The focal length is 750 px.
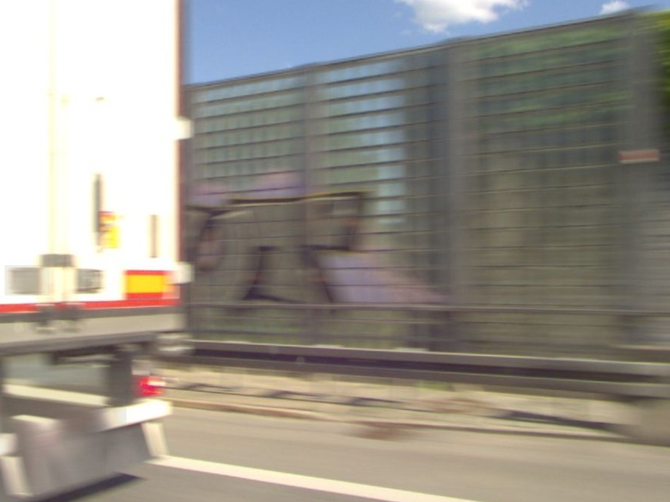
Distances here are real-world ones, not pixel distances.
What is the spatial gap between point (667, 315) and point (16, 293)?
719 cm

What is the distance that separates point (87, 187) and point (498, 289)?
642 centimetres

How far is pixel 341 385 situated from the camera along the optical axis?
9.86m

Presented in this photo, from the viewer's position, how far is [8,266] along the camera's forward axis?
3138mm

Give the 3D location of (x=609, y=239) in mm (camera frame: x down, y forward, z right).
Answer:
(-113, 8805, 3036)

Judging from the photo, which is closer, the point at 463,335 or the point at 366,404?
the point at 366,404

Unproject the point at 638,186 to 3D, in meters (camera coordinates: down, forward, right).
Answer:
(-0.67, 8.64, 3.27)

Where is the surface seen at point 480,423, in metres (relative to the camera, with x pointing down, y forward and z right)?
(1.70, 7.83, 1.46)

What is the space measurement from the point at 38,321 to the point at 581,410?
6.52 meters

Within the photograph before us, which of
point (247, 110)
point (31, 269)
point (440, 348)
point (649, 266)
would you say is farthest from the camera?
point (247, 110)

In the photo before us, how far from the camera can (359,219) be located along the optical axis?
33.0 ft

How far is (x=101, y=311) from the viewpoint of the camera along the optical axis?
144 inches

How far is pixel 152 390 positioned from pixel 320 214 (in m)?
6.06

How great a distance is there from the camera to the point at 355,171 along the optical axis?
10.0 meters

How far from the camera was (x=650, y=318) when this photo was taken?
849 cm

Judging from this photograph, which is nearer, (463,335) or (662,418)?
(662,418)

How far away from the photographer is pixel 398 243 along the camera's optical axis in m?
9.80

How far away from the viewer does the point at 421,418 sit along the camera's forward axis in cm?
798

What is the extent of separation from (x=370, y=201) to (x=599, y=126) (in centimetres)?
283

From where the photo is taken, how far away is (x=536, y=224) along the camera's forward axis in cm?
969

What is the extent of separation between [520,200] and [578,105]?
127 centimetres

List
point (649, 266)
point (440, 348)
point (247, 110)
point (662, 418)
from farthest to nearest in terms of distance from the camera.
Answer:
point (247, 110)
point (440, 348)
point (649, 266)
point (662, 418)

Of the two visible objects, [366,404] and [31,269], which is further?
[366,404]
